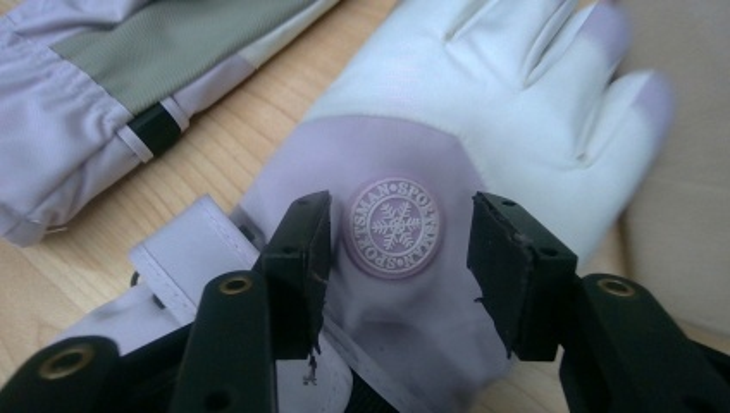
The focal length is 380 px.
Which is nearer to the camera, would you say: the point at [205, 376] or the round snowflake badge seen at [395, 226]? point at [205, 376]
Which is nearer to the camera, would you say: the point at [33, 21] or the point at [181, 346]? point at [181, 346]
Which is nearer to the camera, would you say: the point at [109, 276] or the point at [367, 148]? point at [367, 148]
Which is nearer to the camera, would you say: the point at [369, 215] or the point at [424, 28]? point at [369, 215]
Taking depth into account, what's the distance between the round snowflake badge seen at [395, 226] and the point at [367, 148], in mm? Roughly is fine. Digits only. 21
